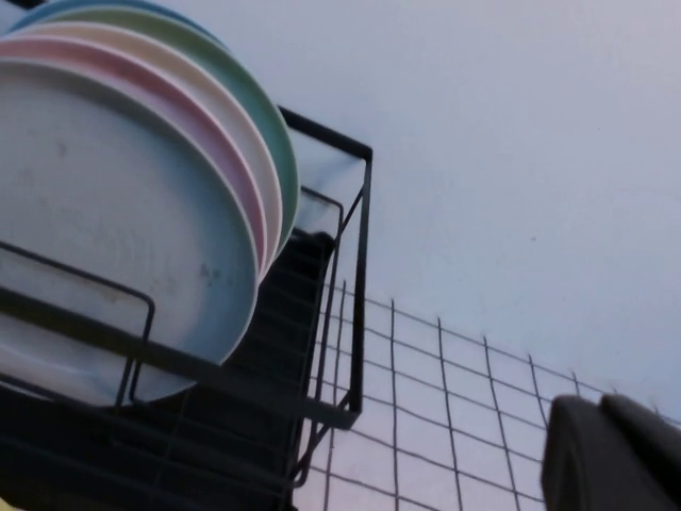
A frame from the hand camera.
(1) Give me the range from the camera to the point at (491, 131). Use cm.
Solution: 49.2
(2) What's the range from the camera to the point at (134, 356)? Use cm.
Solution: 25.4
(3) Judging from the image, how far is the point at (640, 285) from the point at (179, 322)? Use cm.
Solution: 41.6
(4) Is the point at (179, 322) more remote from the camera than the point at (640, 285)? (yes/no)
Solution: No
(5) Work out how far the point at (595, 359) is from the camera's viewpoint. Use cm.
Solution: 61.6
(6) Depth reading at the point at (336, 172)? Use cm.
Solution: 52.4
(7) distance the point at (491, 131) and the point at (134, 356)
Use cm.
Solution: 33.9
